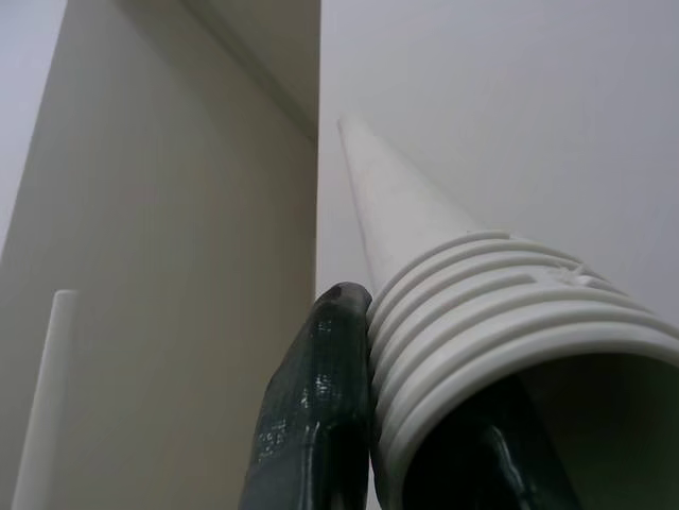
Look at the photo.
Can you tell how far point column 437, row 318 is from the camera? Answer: 61 millimetres
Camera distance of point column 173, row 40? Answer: 861 millimetres
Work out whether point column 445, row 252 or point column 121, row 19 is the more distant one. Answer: Point column 121, row 19
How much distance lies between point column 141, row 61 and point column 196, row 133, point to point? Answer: 163 millimetres
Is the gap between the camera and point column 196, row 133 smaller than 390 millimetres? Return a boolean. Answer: False
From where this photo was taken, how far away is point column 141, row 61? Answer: 811 millimetres
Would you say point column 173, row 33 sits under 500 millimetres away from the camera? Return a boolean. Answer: False
